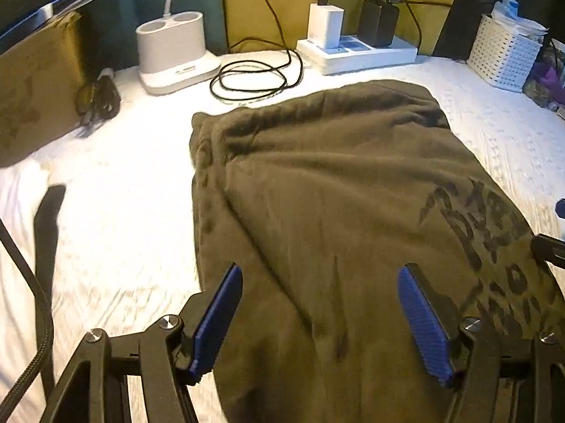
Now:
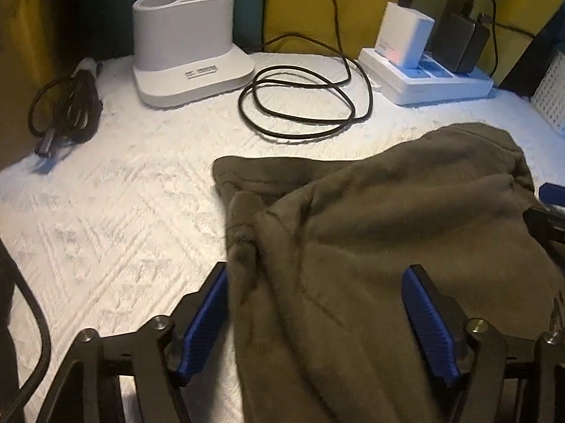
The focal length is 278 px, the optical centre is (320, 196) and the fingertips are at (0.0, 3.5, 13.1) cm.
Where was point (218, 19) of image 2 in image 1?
[193, 34]
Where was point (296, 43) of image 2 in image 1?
[252, 44]
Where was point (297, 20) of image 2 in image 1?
[250, 28]
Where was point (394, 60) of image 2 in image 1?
[319, 44]
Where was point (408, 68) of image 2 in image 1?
[329, 48]
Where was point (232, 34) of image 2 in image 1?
[205, 43]
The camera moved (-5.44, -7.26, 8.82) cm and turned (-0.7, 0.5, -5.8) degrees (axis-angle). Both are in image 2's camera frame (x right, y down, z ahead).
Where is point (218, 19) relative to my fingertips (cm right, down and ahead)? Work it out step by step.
Match in image 1: (193, 34)
Lens distortion: too large to triangulate
Estimated depth ≈ 19.0 cm
Right of the camera ≈ -8.7 cm
Down from the camera ≈ -15.1 cm
Offset = (right, down, depth) - fingertips = (-8.7, -15.1, 19.0) - (0.0, 3.5, 13.1) = (-8.7, -18.6, 5.9) cm
Between the fingers? no
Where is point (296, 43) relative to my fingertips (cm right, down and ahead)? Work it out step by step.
Match in image 1: (252, 44)
Lens distortion: too large to triangulate
Estimated depth ≈ 26.5 cm
Right of the camera ≈ -2.5 cm
Down from the camera ≈ -16.4 cm
Offset = (right, down, depth) - fingertips = (-2.5, -16.4, 26.5) - (0.0, 3.5, 13.1) = (-2.5, -19.9, 13.4) cm
Between the fingers? no
